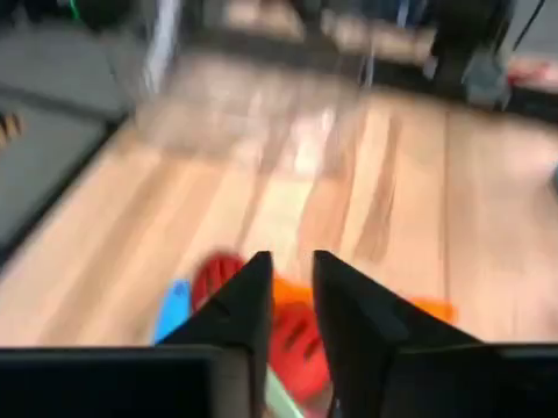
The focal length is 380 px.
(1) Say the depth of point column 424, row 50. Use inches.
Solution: 22.7
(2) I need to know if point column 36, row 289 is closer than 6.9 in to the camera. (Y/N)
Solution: N
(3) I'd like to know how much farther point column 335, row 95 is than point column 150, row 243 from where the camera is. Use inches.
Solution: 6.7
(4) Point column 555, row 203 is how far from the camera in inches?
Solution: 16.4
